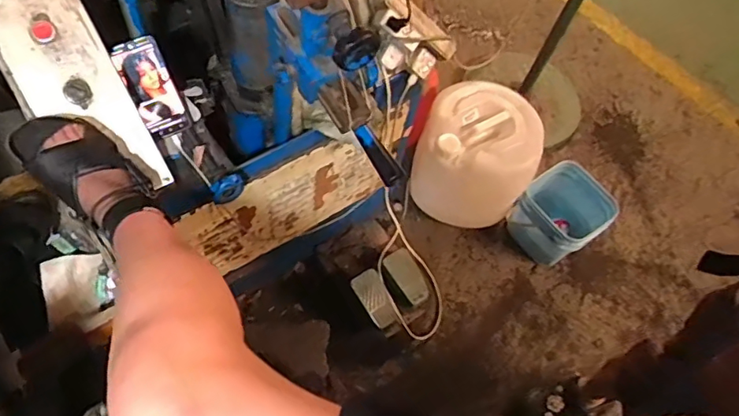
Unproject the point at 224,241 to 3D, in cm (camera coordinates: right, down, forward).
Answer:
(-28.3, 6.4, 103.0)

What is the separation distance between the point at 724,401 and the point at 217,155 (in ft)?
2.53

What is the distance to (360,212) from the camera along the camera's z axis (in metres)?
1.50

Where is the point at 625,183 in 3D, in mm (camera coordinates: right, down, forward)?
(838, -83, 1776)

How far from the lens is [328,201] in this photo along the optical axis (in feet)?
3.96

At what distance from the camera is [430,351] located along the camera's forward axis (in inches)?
55.59

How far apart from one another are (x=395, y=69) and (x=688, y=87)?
152.5 cm

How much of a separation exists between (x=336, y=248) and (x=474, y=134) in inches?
18.85

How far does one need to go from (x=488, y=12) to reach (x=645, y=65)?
2.081ft

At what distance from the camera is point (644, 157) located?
184.1cm

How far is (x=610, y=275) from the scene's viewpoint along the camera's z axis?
5.241 ft

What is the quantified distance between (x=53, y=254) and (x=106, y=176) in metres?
0.46

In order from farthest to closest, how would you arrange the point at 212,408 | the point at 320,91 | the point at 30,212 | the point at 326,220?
the point at 326,220 → the point at 30,212 → the point at 320,91 → the point at 212,408

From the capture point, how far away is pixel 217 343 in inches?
16.34

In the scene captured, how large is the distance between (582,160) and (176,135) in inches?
56.92

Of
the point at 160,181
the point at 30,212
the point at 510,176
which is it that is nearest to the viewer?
the point at 160,181

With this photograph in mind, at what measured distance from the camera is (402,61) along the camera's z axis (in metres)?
0.97

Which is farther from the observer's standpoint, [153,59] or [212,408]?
[153,59]

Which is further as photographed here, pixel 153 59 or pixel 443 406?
pixel 443 406

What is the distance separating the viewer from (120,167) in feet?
2.39

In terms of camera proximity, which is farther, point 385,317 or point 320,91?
point 385,317

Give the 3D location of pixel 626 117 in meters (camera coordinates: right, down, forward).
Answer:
(0.910, -0.324, 1.912)

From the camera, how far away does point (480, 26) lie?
6.696ft
